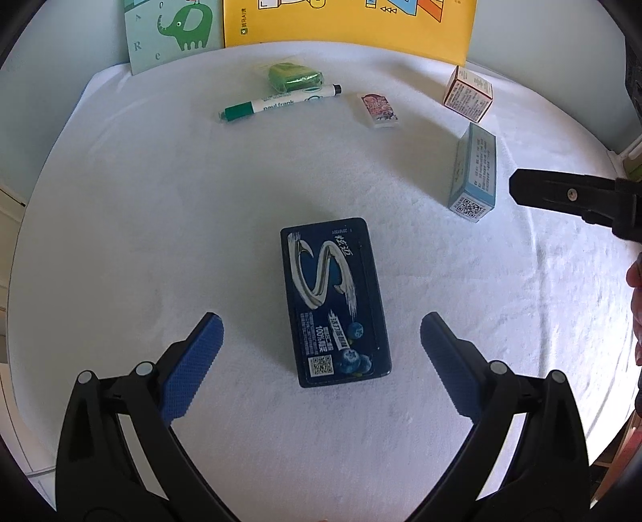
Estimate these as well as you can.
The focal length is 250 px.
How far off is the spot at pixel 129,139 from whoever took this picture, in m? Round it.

0.19m

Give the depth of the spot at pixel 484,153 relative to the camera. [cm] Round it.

16cm

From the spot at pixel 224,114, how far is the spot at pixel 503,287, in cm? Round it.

27cm

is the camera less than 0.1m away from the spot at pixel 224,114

nope

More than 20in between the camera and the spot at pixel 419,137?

nope

